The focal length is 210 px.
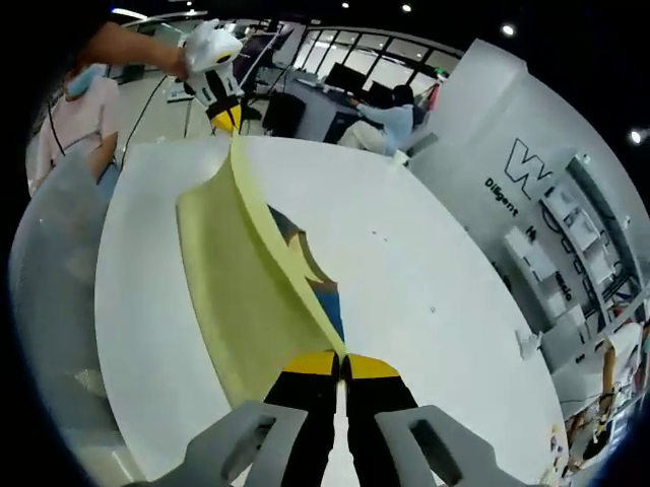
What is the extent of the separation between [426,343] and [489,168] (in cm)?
245.8

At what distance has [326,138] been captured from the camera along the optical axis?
6.763 feet

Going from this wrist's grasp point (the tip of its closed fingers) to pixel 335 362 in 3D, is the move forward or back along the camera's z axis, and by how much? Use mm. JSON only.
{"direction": "back", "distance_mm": 33}

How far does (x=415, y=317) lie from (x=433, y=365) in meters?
0.106

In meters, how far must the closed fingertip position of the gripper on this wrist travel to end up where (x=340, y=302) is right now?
0.220

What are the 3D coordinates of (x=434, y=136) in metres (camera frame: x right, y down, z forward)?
(0.958, -1.159, 1.749)

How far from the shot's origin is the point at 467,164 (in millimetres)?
2024

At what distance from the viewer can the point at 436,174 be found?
2299 mm

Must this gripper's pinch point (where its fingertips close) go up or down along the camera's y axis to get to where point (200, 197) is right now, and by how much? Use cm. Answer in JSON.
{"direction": "up", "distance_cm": 15.8}

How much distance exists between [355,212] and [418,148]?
5.984ft

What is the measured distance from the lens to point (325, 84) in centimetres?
207.4

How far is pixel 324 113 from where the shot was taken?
192.0 cm

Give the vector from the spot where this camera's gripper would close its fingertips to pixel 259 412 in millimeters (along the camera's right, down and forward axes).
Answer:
(-36, -5, -77)

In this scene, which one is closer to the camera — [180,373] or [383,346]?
[180,373]

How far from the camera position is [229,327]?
222 millimetres

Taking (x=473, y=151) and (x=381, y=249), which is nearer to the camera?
(x=381, y=249)

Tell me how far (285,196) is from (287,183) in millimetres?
56

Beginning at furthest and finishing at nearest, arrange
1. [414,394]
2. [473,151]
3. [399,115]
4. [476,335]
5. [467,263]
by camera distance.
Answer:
[473,151] → [399,115] → [467,263] → [476,335] → [414,394]

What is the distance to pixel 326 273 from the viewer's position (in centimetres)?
37.3

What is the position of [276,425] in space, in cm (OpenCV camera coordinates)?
(-1.8, 5.1, 4.6)

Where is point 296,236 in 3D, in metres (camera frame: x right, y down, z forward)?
(-0.076, -0.030, 0.393)

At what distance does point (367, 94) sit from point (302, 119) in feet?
3.165

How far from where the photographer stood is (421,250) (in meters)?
0.563

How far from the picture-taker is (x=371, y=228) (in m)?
0.519

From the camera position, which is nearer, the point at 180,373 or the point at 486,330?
the point at 180,373

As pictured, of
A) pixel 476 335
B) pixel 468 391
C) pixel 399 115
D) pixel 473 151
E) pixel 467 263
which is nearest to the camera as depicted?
pixel 468 391

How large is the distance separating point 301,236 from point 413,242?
0.325 meters
